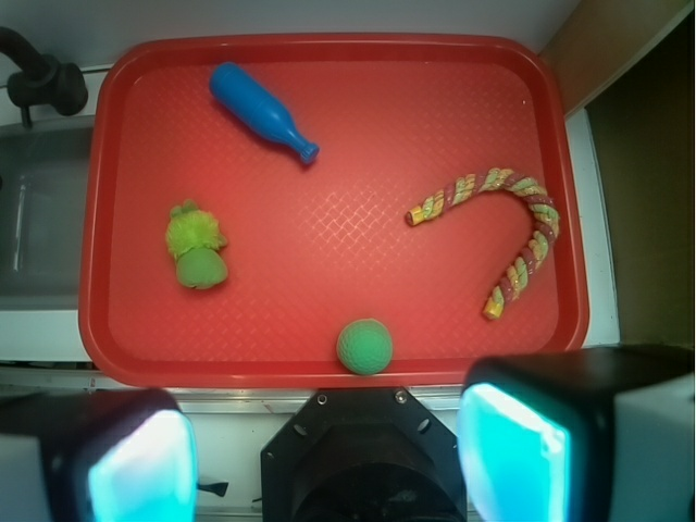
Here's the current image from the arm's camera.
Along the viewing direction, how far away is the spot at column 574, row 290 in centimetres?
Approximately 27 centimeters.
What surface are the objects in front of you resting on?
They are resting on a red plastic tray with a textured surface.
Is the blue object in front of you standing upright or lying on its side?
Lying on its side
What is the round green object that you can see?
A ball
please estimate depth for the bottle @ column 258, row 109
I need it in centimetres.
Approximately 28 centimeters.
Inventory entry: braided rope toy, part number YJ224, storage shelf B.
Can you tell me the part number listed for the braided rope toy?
YJ224
